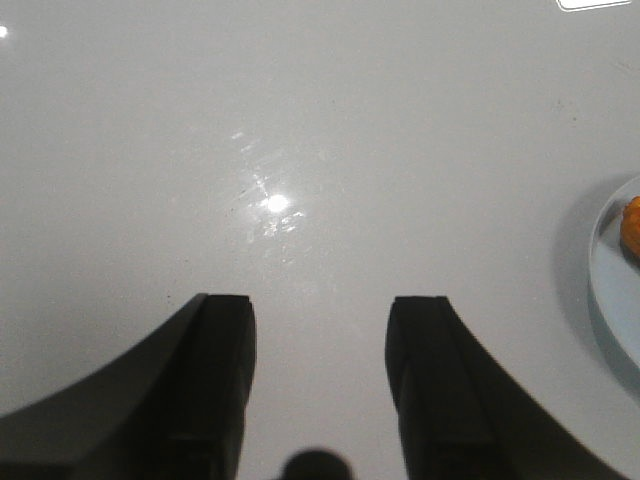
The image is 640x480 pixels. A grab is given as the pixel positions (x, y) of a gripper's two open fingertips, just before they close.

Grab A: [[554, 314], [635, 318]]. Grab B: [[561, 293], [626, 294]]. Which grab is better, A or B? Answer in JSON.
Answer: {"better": "B", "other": "slips"}

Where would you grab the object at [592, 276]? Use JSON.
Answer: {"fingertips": [[568, 267], [608, 270]]}

